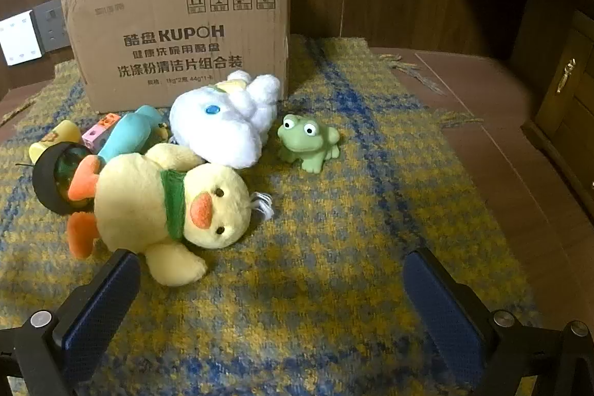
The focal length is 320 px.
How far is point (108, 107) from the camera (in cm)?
33.2
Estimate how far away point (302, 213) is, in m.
0.24
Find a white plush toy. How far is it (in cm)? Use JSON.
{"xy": [226, 123], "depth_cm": 21.4}
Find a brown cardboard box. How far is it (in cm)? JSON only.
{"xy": [185, 43], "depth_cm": 28.8}
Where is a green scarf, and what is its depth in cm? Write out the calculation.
Position in the image: (169, 203)
Edges: (171, 239), (172, 169)
Apparent span = √((172 - 171)² + (239 - 169)²) = 70 px
Physical span ≈ 4.5 cm
Distance = focal length × physical span / apparent span = 320 × 4.5 / 70 = 20.6 cm
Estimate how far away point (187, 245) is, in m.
0.22
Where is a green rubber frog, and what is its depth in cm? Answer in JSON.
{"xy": [308, 141], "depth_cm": 25.0}
